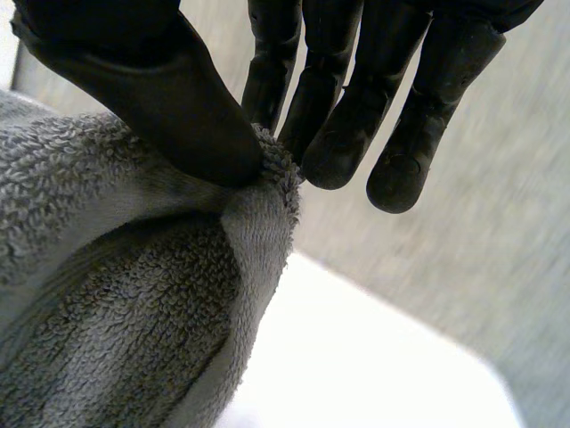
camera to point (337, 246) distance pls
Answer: 661 mm
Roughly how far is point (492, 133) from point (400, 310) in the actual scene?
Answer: 339 mm
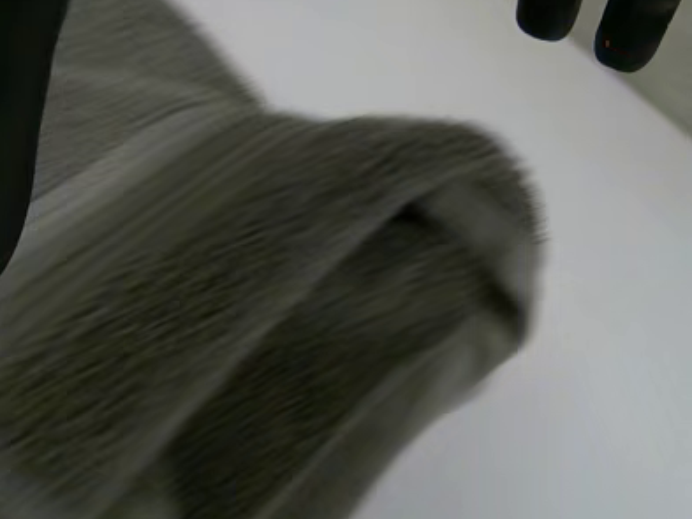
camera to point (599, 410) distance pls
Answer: 362 mm
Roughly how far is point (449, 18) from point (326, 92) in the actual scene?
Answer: 176 mm
